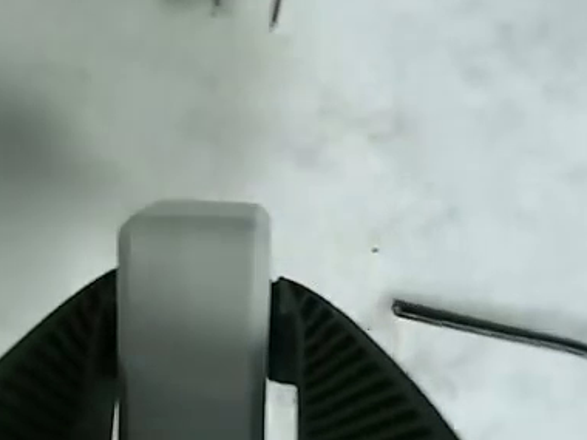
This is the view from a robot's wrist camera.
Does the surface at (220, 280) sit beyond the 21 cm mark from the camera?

no

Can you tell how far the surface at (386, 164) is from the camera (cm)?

about 18.2 cm

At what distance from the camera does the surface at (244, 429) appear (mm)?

about 110 mm

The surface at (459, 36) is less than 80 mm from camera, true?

no

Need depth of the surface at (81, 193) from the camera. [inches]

about 5.8 in

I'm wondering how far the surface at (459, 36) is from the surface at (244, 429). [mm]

about 123 mm

